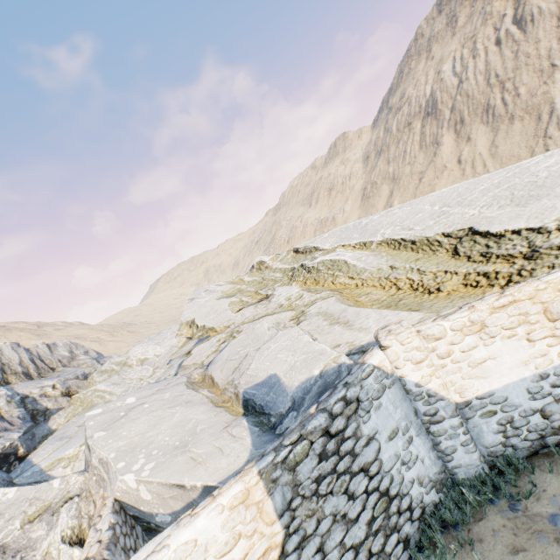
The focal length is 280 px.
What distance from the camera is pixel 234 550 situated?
372 cm

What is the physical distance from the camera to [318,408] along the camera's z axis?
4730 mm

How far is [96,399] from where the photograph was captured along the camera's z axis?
13805 mm

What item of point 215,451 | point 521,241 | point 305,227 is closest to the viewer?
point 215,451

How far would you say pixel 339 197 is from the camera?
7256cm

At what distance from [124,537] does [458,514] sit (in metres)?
5.76

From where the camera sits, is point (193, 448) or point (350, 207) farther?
point (350, 207)

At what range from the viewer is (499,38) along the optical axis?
127ft

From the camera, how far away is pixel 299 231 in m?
75.9

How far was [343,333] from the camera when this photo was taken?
7.92 meters

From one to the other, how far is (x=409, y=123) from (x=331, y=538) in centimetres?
6477

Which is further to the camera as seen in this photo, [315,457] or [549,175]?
[549,175]

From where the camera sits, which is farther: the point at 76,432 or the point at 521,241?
the point at 76,432

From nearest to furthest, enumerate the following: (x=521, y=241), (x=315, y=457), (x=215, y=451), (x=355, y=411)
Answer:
(x=315, y=457)
(x=355, y=411)
(x=215, y=451)
(x=521, y=241)

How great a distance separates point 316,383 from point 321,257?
23.6ft

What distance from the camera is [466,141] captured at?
38.1m

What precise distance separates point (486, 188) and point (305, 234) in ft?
208

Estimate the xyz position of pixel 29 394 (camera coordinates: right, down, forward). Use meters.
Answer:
(-14.12, 6.43, 15.77)

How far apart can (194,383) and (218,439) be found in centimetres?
284

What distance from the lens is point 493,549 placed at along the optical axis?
4297 mm

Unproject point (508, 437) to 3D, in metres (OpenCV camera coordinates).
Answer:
(4.29, 2.94, 5.25)

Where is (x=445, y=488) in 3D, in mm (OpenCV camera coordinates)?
(3123, 3930, 5273)

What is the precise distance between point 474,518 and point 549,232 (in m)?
6.75
